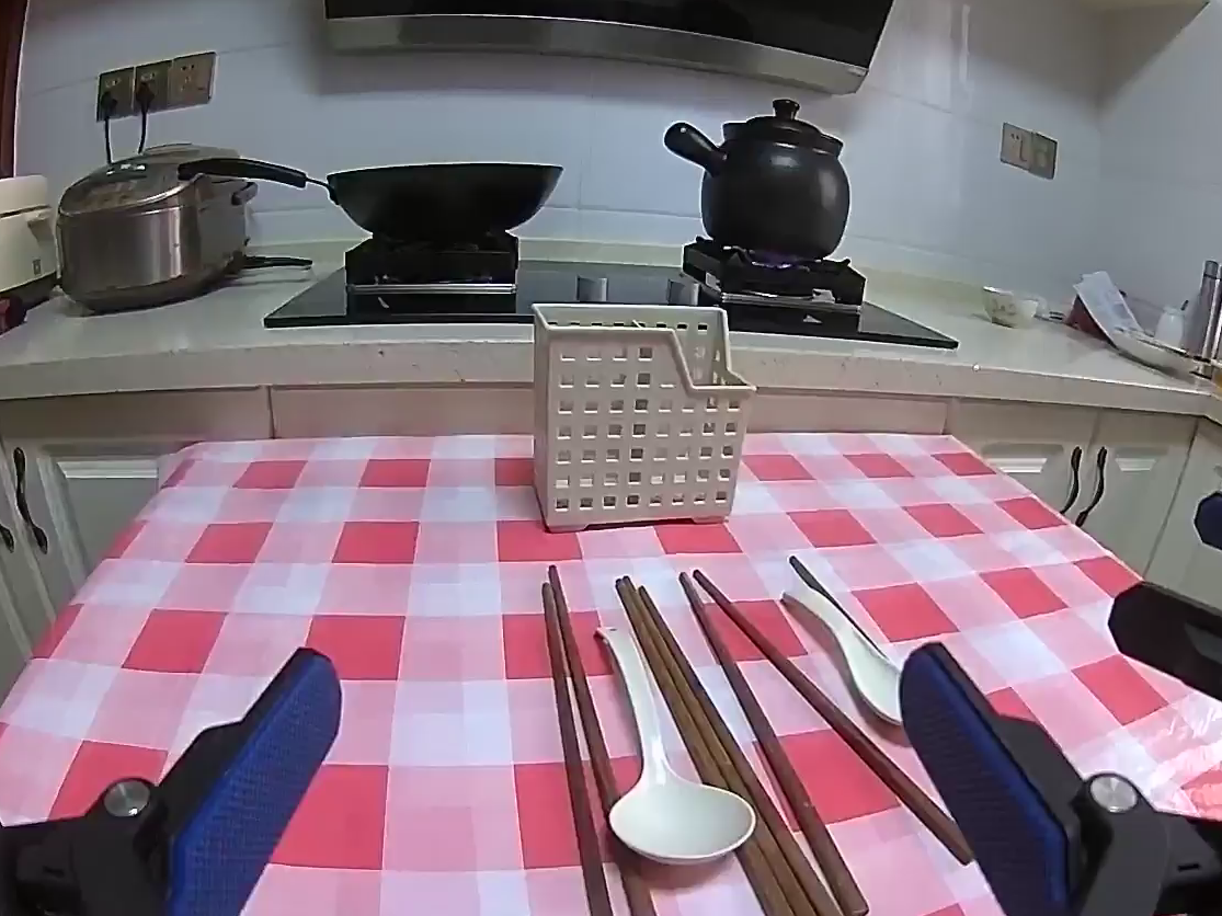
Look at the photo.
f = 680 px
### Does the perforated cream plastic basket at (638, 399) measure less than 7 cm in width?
Nope.

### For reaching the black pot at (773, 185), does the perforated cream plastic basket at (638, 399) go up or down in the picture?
Up.

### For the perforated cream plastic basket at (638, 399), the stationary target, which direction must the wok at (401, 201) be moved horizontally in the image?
Right.

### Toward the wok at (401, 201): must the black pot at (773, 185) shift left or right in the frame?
Left.

